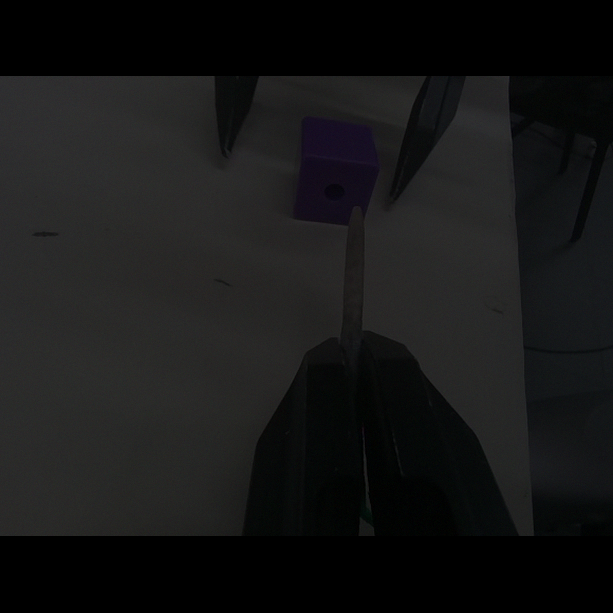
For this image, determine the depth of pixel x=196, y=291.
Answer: 5.3 in from the camera.
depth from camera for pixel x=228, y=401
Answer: Looks like 4.4 in.
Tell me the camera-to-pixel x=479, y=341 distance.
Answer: The depth is 5.5 in.
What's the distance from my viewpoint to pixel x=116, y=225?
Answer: 5.9 in.
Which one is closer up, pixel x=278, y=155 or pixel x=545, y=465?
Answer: Should be pixel x=278, y=155.
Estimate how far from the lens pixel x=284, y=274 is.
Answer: Pixel x=284, y=274 sits about 5.7 in away.
